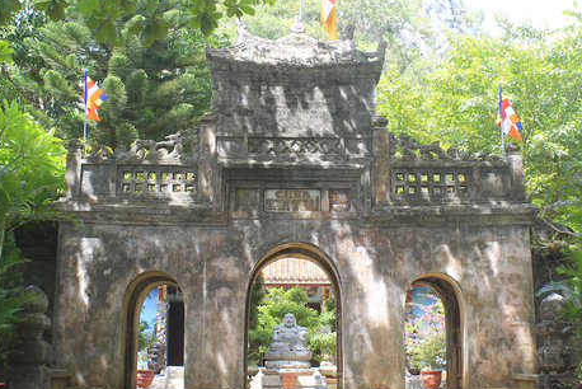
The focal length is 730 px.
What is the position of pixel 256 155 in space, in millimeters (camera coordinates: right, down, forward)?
(-533, -595, 11196)

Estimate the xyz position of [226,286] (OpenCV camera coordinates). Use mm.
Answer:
(-944, 1353, 10858)

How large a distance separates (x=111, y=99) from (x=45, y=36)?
2.81 m

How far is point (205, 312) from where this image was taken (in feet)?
35.3

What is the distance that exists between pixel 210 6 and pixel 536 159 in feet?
50.4

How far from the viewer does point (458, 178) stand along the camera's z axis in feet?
36.8

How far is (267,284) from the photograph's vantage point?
69.5ft

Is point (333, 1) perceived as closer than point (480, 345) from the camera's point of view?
No

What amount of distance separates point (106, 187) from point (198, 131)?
1.64 meters

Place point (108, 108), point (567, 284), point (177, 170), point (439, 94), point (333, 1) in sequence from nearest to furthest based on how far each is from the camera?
point (567, 284), point (177, 170), point (333, 1), point (108, 108), point (439, 94)

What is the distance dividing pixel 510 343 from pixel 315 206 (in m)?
3.48

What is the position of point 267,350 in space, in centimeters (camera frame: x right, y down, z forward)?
(-62, 408, 1940)

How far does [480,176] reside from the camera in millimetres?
11217

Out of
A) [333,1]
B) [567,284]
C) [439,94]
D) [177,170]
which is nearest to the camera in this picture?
[567,284]

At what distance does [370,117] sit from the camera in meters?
12.0

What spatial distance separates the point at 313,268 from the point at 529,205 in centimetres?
1209

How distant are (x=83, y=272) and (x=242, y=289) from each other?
2.32 metres

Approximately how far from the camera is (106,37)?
5.42 meters

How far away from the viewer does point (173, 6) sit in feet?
65.0

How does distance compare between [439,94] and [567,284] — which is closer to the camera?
[567,284]

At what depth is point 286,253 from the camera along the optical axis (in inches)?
492

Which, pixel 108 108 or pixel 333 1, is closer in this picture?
pixel 333 1

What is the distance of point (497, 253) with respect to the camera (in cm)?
1093
